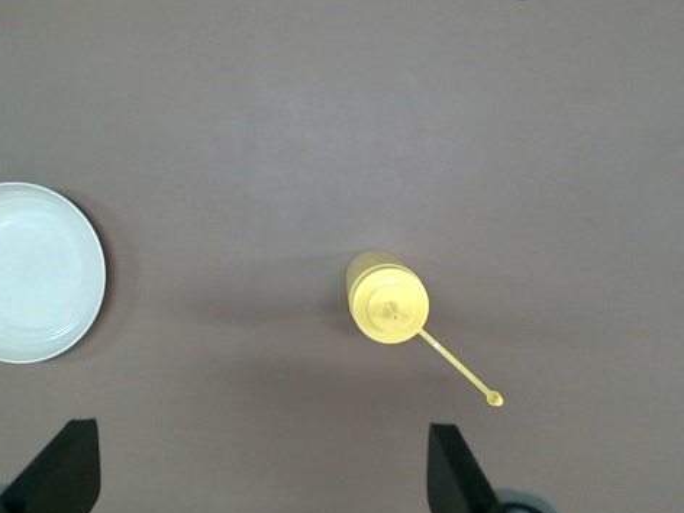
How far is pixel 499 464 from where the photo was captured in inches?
25.13

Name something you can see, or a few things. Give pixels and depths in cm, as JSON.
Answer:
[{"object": "mustard bottle", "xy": [387, 300], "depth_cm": 44.4}]

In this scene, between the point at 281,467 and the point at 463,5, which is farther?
the point at 281,467

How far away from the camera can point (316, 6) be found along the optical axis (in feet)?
1.934

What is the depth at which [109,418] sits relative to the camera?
62.6cm

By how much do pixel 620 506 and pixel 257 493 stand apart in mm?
402

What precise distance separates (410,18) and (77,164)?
1.304 feet

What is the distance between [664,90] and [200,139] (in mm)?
497

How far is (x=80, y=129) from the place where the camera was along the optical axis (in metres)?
0.596

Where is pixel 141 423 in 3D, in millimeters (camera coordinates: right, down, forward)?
(-228, 189, 627)

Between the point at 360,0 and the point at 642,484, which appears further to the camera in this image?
the point at 642,484

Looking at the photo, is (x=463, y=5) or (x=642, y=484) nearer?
(x=463, y=5)

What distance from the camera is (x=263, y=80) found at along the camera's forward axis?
0.595 m

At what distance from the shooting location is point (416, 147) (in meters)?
0.605

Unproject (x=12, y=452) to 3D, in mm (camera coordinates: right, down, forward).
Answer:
(-381, 227, 628)

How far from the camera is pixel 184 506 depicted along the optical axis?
63.7cm

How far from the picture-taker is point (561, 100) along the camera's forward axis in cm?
60.3

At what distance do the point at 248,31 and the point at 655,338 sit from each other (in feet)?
1.808
